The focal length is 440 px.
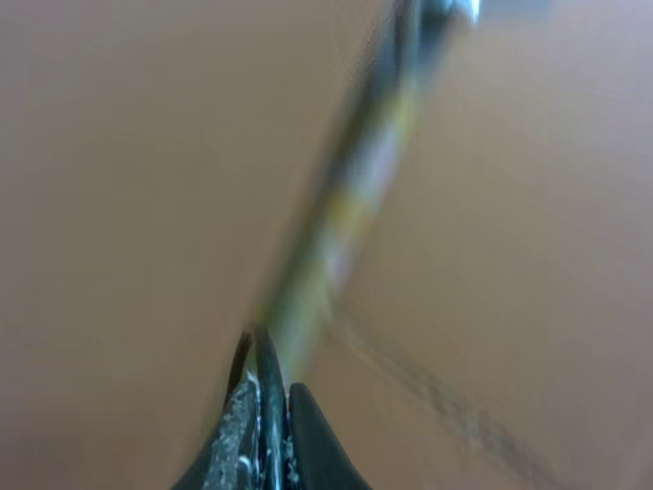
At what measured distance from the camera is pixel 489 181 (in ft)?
0.987

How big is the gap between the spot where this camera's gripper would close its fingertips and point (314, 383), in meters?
0.286

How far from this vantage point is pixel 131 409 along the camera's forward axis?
0.961 feet

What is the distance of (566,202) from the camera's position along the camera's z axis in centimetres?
26.7

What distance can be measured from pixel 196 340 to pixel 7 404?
0.119 meters

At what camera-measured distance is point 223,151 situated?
271mm

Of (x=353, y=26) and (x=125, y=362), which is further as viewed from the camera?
(x=353, y=26)

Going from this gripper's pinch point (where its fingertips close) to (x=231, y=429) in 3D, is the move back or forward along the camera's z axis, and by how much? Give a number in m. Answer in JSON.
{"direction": "back", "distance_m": 0.025}

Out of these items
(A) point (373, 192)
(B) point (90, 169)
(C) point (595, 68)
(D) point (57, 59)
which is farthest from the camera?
(A) point (373, 192)

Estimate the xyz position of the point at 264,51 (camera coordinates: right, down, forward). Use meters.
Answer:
(-0.038, -0.118, 0.266)

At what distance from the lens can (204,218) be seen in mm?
279

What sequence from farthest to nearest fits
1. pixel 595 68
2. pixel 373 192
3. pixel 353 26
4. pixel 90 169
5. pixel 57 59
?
pixel 373 192
pixel 353 26
pixel 595 68
pixel 90 169
pixel 57 59

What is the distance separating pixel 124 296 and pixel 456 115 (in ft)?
0.850

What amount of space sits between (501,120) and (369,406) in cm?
22.0

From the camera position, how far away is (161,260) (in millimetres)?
269

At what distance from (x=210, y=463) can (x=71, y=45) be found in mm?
217

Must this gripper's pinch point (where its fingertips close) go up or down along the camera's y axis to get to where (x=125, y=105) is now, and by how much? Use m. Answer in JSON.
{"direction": "up", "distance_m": 0.109}

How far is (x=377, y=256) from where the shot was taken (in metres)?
0.351

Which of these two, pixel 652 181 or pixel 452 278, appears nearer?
pixel 652 181

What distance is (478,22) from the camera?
1.079 feet

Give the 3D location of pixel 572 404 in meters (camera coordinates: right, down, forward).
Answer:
(0.129, 0.085, 0.247)

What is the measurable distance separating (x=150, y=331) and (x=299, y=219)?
0.132 m

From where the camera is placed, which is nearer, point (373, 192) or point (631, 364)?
point (631, 364)

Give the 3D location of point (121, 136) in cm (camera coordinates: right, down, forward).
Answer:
(-11.1, -5.9, 22.9)

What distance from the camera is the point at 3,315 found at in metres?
0.221

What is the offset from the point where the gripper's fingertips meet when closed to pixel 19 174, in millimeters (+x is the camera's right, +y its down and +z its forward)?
(-143, -69, 110)

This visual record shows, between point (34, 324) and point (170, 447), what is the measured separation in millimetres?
153
